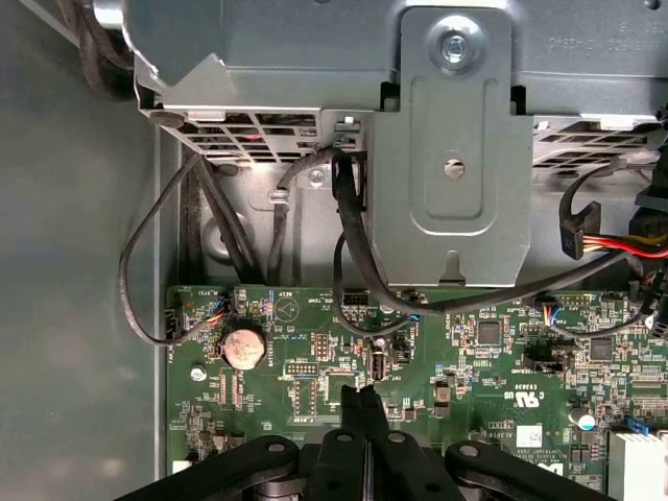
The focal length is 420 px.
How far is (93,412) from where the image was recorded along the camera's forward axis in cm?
15.0

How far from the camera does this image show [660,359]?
8.35 inches

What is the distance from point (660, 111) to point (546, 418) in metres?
0.15

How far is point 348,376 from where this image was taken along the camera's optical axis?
0.21 metres

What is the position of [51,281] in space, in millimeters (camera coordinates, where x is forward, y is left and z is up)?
(127, 87, -7)

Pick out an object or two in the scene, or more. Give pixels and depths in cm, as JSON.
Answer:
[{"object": "coin battery", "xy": [242, 347], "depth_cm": 20.4}, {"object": "grey metal drive cage", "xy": [448, 157], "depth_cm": 12.6}]

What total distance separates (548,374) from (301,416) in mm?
129

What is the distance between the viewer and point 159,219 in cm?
19.9

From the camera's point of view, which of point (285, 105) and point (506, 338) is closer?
point (285, 105)

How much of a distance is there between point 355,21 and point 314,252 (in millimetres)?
122

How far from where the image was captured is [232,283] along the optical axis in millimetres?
227

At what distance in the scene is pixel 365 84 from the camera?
0.13 m

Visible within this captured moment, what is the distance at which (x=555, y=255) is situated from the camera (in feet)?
0.73

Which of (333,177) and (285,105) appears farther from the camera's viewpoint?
(333,177)

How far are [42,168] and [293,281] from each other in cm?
12.8

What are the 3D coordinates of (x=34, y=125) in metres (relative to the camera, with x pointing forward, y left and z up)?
(0.119, 0.086, 0.039)

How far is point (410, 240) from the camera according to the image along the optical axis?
0.13 meters

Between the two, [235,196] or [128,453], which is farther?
[235,196]
